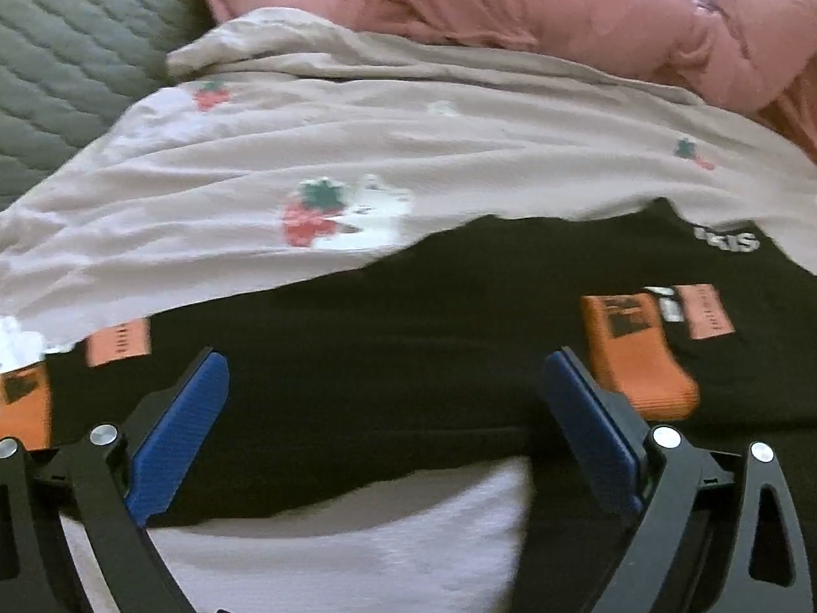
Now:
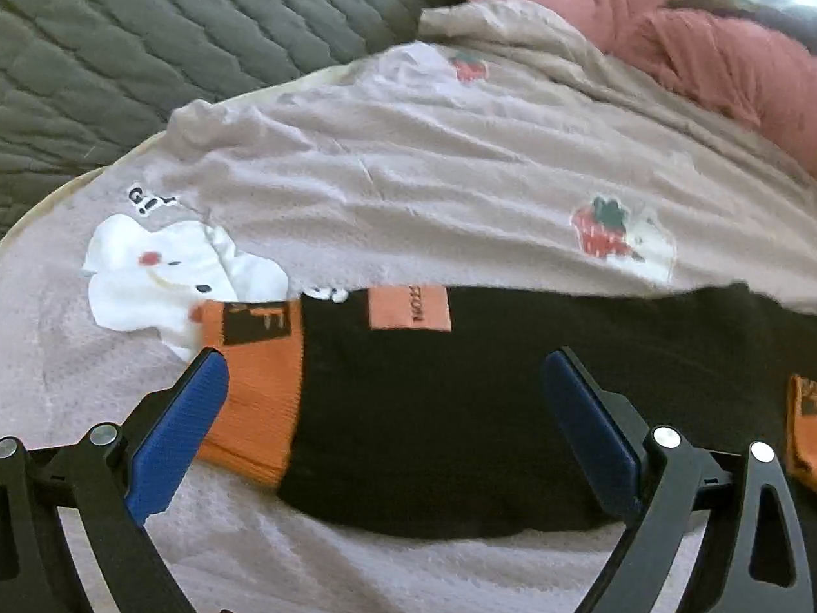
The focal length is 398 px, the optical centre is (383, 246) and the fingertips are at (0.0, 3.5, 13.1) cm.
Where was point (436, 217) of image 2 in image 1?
[143, 257]
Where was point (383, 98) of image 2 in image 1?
[117, 160]
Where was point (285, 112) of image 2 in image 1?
[46, 200]
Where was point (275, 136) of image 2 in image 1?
[37, 226]
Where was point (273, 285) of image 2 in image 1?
[37, 351]
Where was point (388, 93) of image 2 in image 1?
[121, 154]
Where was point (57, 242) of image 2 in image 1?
out of view
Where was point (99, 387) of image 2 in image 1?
out of view
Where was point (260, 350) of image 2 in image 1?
[26, 402]
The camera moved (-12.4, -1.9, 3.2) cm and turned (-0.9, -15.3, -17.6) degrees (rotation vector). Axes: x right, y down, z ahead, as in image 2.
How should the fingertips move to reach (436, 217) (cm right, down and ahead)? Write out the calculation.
Same point in image 1: (143, 257)
Lens distortion: too large to triangulate
Estimated depth ~ 24.9 cm
Right of the camera = (x - centre x) * depth / focal length = (436 - 383) * 24.9 / 398 = 3.3 cm
Down from the camera = (y - centre y) * depth / focal length = (217 - 246) * 24.9 / 398 = -1.8 cm
From the fingertips = (right, down, depth) - fingertips = (3.3, -1.8, 24.9) - (0.0, 3.5, 13.1) = (3.3, -5.3, 11.8) cm
Is that point where the fingertips would close? no
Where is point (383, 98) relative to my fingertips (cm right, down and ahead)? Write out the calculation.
Same point in image 1: (117, 160)
Lens distortion: too large to triangulate
Estimated depth ~ 32.5 cm
Right of the camera ~ 0.0 cm
Down from the camera ~ -12.7 cm
From the fingertips = (right, down, depth) - fingertips = (0.0, -12.7, 32.5) - (0.0, 3.5, 13.1) = (0.0, -16.2, 19.4) cm
Is that point where the fingertips would close? no
